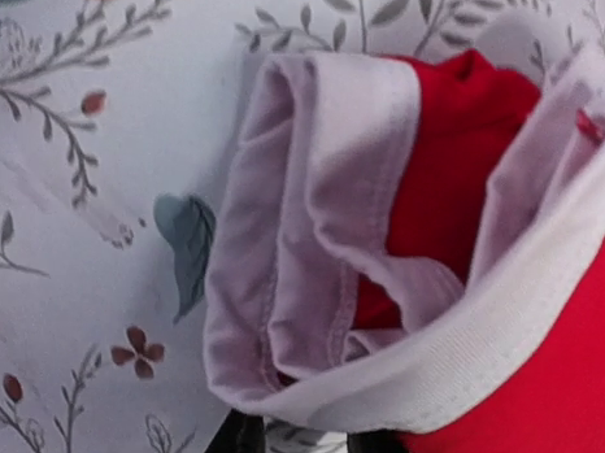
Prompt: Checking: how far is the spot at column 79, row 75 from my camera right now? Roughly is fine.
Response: Approx. 86 mm

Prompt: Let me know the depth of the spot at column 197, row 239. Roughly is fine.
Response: Approx. 94 mm

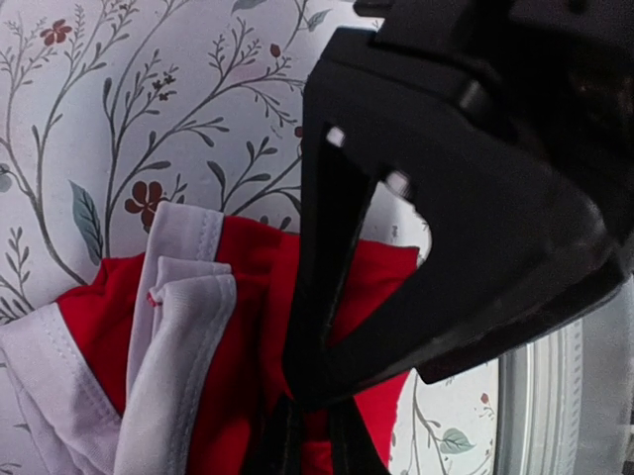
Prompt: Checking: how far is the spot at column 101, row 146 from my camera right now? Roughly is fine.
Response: Approx. 98 mm

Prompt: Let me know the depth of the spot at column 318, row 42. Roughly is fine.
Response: Approx. 156 mm

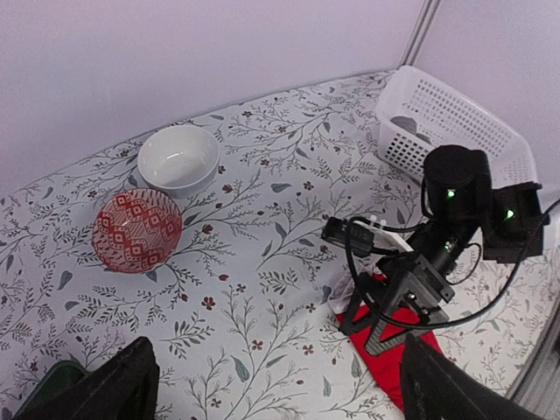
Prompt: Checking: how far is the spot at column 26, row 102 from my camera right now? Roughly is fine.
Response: Approx. 308 mm

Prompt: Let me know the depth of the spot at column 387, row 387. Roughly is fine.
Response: Approx. 307 mm

